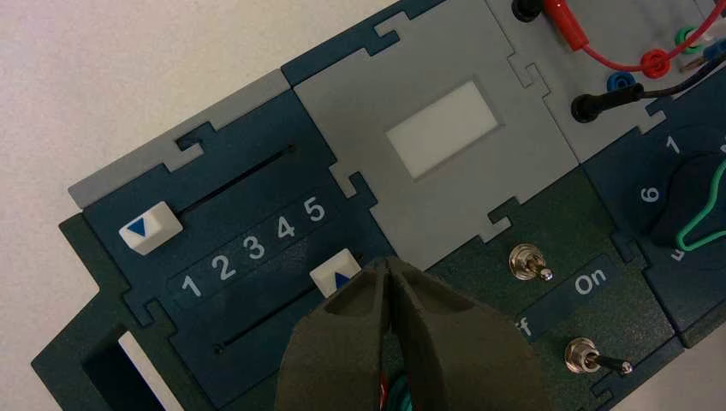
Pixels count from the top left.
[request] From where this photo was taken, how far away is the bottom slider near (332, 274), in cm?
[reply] The camera is 14.7 centimeters from the bottom slider near (332, 274).
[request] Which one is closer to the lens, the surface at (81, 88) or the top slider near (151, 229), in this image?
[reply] It looks like the top slider near (151, 229) is nearer.
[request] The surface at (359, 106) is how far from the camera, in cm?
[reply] Roughly 16.2 centimeters from the viewpoint.
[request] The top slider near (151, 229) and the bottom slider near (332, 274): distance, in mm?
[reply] Around 69 millimeters.
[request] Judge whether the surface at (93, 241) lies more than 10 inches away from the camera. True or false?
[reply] false
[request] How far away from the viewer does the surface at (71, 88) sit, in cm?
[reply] I'd say 22.4 centimeters.
